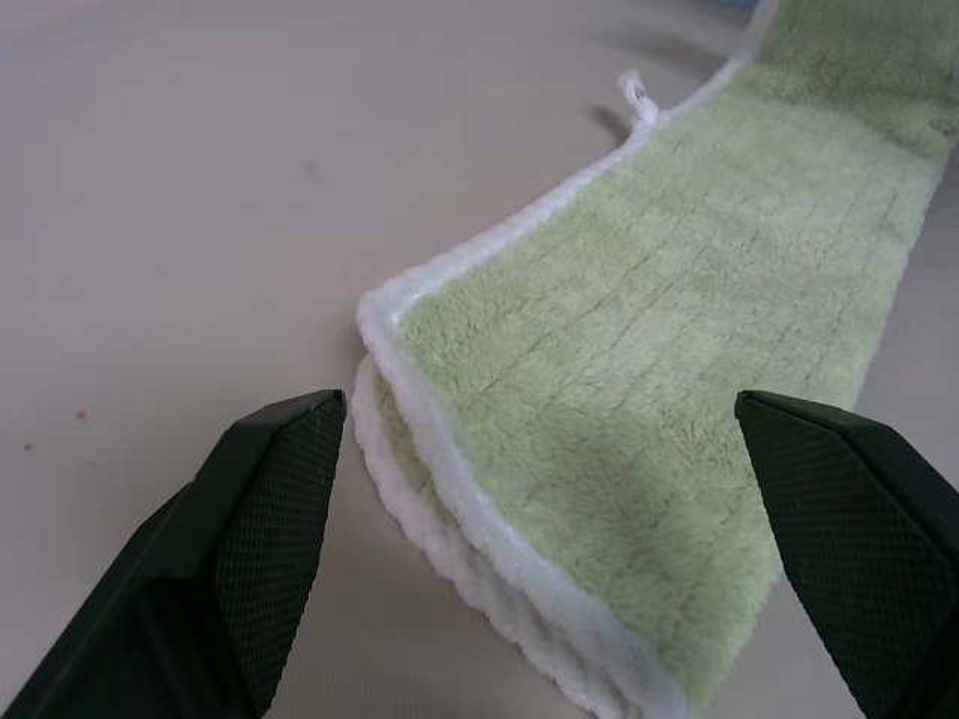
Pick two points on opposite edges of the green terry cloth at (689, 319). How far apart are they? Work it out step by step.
True size ≈ 10.6 cm
Edges: (490, 232), (856, 393)
Size in the image = √((856 − 490)² + (393 − 232)²) = 400 px
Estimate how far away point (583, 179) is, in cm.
19.6
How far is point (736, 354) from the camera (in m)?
0.15
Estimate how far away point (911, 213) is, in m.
0.21
